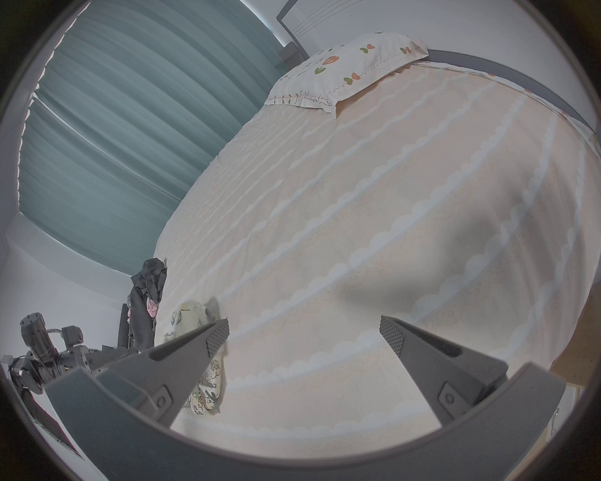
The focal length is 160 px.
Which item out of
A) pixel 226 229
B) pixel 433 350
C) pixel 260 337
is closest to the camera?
pixel 433 350

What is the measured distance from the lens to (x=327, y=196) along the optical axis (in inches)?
8.98

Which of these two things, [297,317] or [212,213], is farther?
[212,213]

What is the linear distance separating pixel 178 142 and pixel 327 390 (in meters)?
1.735

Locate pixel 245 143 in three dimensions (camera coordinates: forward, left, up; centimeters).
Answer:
(64.7, 24.8, 44.2)

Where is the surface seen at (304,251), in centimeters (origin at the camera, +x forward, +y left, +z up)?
(21.5, -0.5, -1.3)

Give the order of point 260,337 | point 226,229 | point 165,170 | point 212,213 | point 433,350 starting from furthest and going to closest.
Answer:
point 165,170, point 212,213, point 226,229, point 260,337, point 433,350

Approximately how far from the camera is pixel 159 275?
60.2 cm

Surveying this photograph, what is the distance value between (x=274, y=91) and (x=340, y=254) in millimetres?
904

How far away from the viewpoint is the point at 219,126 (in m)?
1.114

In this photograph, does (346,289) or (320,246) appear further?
(320,246)

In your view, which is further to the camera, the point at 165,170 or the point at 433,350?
the point at 165,170

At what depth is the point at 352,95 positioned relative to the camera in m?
0.285

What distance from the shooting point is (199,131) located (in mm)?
1071

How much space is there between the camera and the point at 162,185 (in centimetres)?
123.1

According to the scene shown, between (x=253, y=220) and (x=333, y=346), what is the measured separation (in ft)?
0.858

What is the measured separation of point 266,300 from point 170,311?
47.8cm

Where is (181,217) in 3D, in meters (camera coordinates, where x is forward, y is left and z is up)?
(0.856, 0.732, 0.144)

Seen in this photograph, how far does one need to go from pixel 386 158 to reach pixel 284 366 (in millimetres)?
299

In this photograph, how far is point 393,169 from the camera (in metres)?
0.182

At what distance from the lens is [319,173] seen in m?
0.260

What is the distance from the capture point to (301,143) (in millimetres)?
338

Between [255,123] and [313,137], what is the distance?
2.111 feet
